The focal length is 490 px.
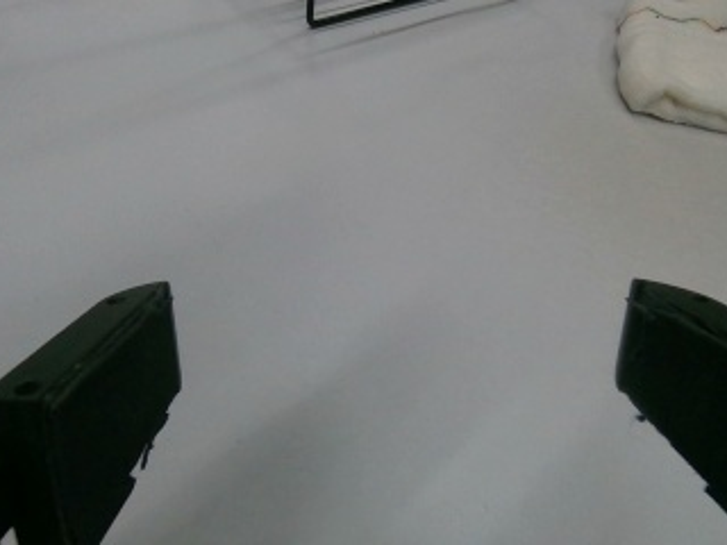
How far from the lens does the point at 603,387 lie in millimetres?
166

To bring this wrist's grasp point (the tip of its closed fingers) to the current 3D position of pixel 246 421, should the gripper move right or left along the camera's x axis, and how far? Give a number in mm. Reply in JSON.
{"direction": "left", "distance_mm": 40}

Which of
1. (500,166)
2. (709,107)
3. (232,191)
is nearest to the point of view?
(232,191)

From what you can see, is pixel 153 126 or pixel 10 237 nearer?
pixel 10 237

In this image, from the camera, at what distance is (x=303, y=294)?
0.17m

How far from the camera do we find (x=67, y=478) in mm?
58

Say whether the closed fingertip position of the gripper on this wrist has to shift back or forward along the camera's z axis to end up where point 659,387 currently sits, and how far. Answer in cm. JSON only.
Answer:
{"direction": "back", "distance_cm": 3.1}

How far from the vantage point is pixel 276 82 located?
0.814 feet

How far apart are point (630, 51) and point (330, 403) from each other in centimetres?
29.5

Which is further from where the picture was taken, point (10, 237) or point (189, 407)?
point (10, 237)

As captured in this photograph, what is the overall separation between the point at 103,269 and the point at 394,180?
0.12 m

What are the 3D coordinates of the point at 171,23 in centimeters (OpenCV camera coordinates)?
(-10.7, -13.8, 26.7)

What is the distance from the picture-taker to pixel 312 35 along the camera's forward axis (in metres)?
0.28

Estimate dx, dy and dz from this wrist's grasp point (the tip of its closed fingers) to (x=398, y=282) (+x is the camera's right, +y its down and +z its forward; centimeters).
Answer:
(0.7, -0.3, 6.7)

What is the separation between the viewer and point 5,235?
16.5cm

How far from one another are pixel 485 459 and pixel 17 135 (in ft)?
0.71

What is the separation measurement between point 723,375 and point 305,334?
0.11m

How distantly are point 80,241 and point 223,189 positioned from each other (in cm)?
5.6

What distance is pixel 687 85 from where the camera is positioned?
0.930 feet

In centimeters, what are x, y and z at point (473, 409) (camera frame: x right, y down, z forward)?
(3.4, 4.2, 15.3)

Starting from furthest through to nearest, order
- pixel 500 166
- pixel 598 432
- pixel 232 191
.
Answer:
pixel 500 166 > pixel 232 191 > pixel 598 432

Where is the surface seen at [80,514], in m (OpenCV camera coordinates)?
(-0.036, 0.031, 0.061)

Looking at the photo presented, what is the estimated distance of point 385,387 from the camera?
15.3 centimetres

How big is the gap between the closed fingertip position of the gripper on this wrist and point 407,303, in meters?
0.06

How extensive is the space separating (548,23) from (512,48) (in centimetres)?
5.6

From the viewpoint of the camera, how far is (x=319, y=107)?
240 millimetres

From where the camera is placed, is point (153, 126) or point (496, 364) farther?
point (153, 126)
